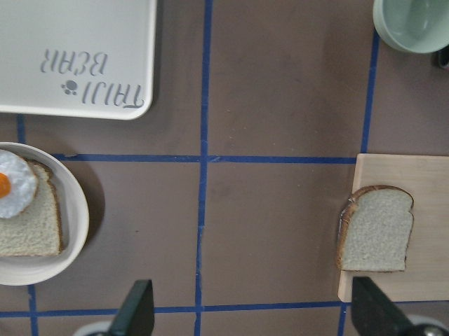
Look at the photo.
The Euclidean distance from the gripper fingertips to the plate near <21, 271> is forty-three centimetres.
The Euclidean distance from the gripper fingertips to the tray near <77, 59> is thirty-nine centimetres.
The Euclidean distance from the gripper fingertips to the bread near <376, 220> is thirty-nine centimetres.
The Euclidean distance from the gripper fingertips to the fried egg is thirty-eight centimetres.
